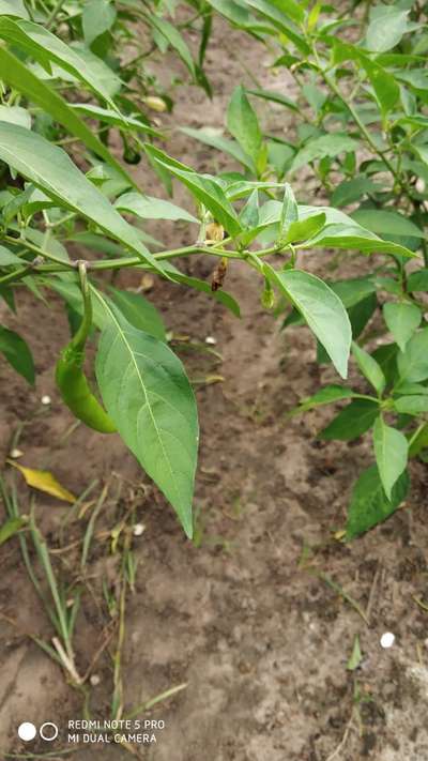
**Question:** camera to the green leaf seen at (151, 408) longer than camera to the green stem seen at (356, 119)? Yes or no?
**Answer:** No.

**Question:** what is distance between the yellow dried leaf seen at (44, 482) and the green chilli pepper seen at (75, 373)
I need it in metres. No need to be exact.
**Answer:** About 0.27 m.

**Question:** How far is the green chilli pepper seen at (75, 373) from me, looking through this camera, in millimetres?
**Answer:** About 467 mm.

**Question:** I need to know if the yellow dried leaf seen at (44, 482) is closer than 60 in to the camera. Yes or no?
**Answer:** Yes.

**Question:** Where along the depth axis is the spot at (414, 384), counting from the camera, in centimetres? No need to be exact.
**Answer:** About 58 cm.

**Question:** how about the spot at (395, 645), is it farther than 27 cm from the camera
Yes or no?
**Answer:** Yes.

